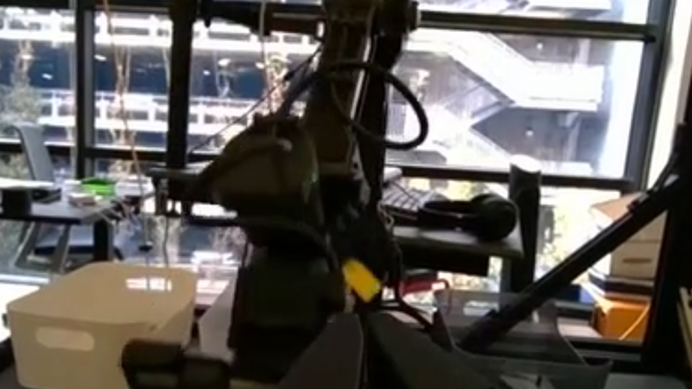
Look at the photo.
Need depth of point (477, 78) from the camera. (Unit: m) Approximately 3.447 m.
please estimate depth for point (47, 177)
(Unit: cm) Maybe 280.0 cm.
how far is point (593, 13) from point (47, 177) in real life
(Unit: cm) Looks like 301.8 cm.
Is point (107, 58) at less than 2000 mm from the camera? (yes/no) no
